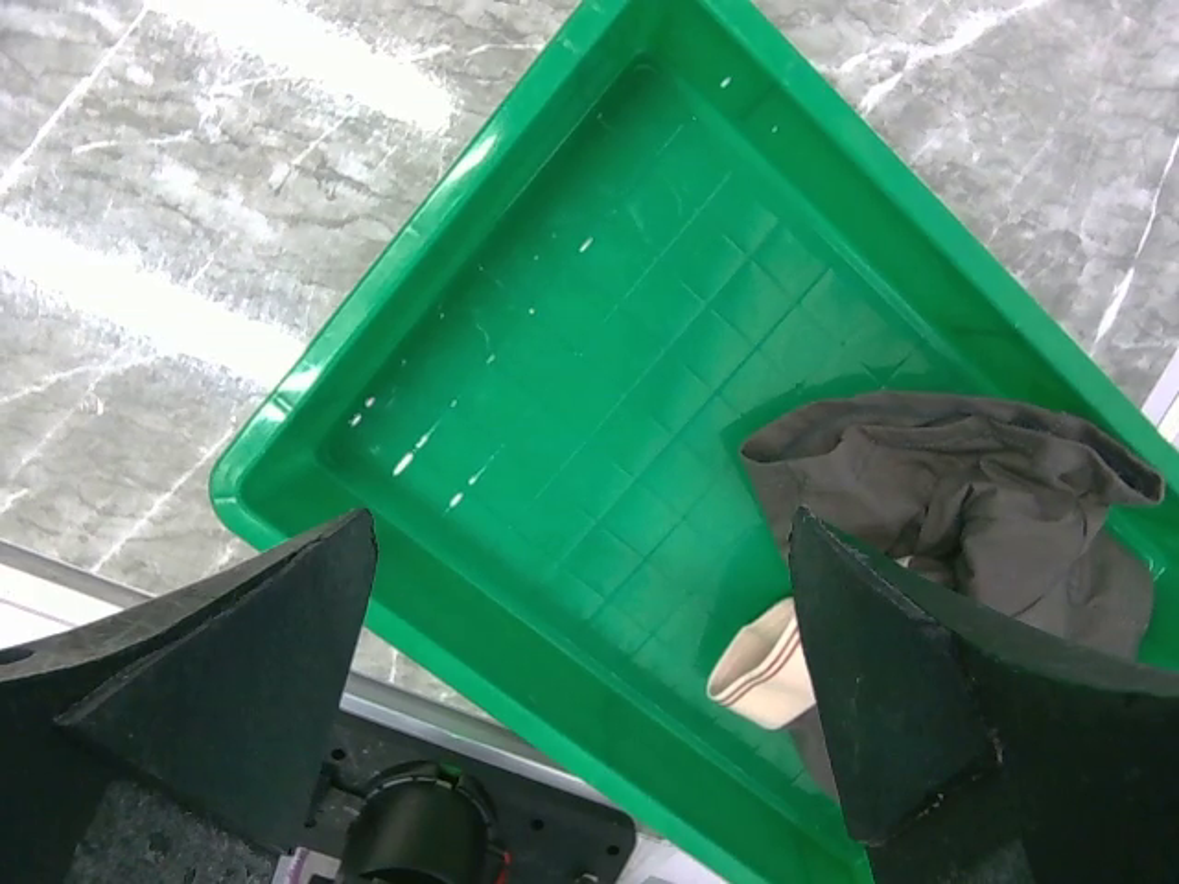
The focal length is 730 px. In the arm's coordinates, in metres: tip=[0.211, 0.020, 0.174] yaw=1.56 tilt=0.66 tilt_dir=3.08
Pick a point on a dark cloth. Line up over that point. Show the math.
Dark cloth: pixel (988, 492)
Spot straight below the gripper: (578, 400)
Error right in the picture ≈ 0.166 m
Error up in the picture ≈ -0.033 m
Picture right, in the arm's axes = (cos(yaw), sin(yaw)) = (cos(1.56), sin(1.56)) = (0.011, 1.000)
Picture up, in the arm's axes = (-sin(yaw), cos(yaw)) = (-1.000, 0.011)
Move = error right · picture right + error up · picture up = 0.166 · (0.011, 1.000) + (-0.033) · (-1.000, 0.011) = (0.035, 0.166) m
Target = tip + move = (0.211, 0.020) + (0.035, 0.166) = (0.246, 0.186) m
Length of the move = √(0.035² + 0.166²) = 0.170 m
Already lined up (within 0.02 m)? 0.170 ≥ 0.02, so no
